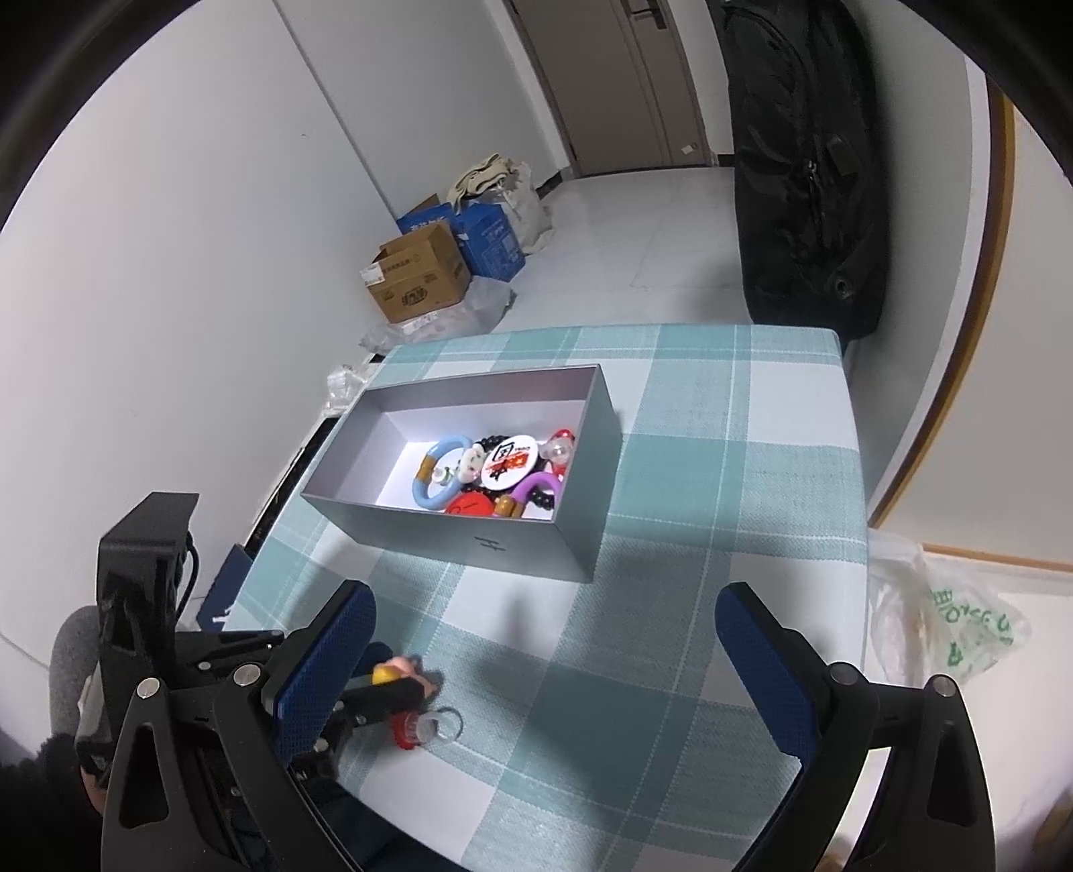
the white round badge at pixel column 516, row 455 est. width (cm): 4
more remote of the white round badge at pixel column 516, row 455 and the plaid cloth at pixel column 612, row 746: white round badge
